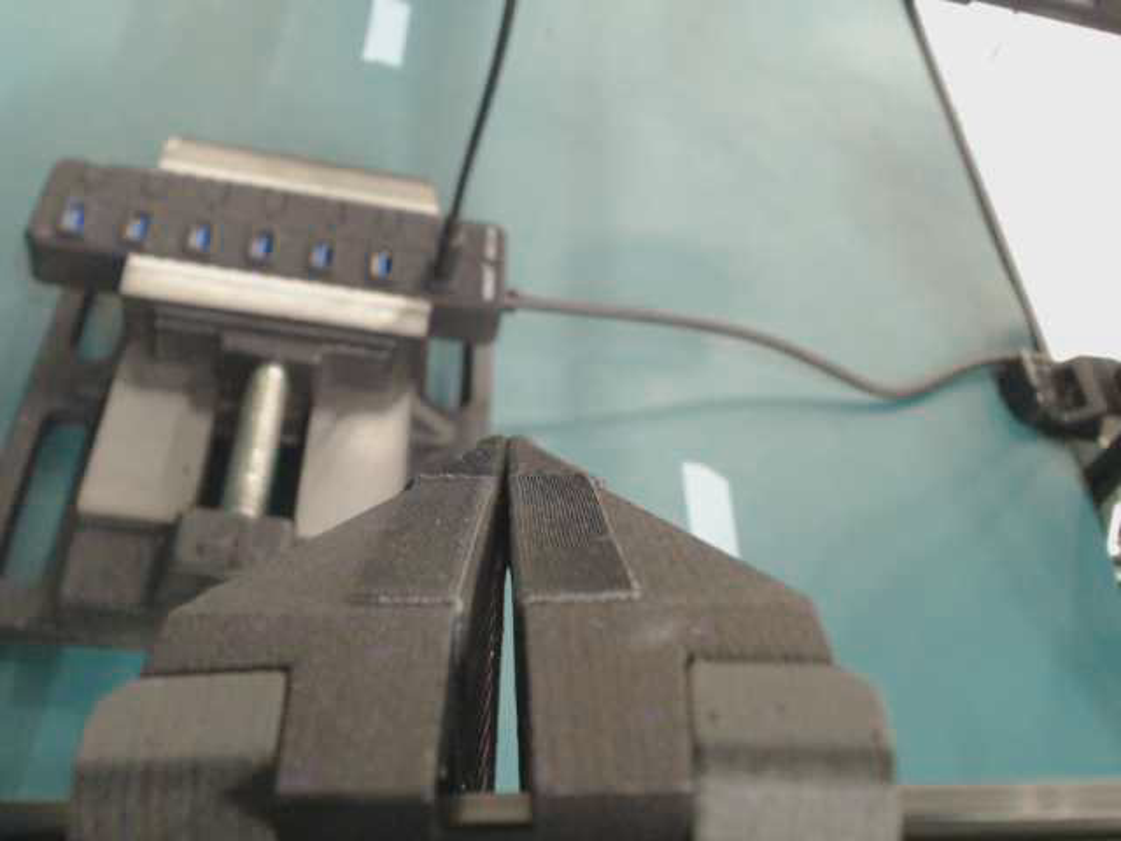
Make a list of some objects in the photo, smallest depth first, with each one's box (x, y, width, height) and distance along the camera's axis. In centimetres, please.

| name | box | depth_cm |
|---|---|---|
| metal bench vise | [0, 138, 504, 509] | 36.2 |
| white tape piece | [681, 461, 58, 96] | 43.0 |
| black cable connector | [998, 352, 123, 88] | 49.8 |

